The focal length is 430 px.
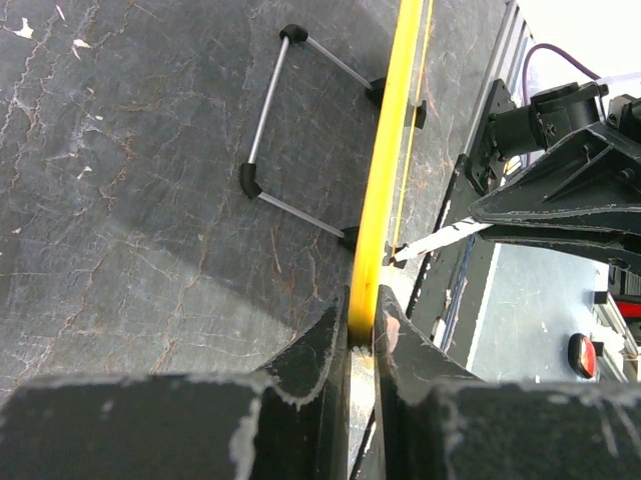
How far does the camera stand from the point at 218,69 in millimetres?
316

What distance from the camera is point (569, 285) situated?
2.404 feet

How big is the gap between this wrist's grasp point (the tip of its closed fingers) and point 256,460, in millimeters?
112

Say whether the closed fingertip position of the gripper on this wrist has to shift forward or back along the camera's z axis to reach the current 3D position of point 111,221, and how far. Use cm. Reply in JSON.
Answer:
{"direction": "forward", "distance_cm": 11.2}

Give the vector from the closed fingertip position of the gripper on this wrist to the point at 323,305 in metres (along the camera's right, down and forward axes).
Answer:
(-0.011, 0.034, 0.207)

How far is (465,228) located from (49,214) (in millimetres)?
224

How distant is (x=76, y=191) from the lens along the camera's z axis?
0.25m

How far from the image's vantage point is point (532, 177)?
23.6 centimetres

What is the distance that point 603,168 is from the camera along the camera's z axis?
0.21 m

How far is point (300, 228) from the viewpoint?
349mm

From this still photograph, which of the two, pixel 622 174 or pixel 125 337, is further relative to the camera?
pixel 125 337

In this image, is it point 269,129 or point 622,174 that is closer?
point 622,174

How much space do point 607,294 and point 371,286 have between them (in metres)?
0.94

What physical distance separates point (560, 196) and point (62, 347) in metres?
0.28

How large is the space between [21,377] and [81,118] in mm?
139

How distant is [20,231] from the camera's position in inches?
9.15

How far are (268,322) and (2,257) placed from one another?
0.520 ft

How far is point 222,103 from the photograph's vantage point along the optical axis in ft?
1.03

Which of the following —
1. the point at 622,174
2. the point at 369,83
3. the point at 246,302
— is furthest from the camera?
the point at 369,83

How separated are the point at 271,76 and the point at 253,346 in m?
0.21

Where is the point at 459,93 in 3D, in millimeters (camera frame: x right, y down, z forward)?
(180, -190, 544)

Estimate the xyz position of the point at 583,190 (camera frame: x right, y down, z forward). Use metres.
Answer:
(0.141, -0.027, 0.217)

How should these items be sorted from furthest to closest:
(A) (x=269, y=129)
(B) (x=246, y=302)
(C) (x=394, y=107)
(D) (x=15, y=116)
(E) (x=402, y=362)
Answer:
(A) (x=269, y=129), (B) (x=246, y=302), (D) (x=15, y=116), (C) (x=394, y=107), (E) (x=402, y=362)

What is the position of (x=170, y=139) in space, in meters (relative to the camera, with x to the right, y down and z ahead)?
(-0.095, -0.064, 0.288)

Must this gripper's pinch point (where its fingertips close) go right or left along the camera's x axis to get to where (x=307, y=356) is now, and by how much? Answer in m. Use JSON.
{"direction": "left", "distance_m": 0.017}

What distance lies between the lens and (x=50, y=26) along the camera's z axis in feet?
0.82

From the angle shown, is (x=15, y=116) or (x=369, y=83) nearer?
(x=15, y=116)
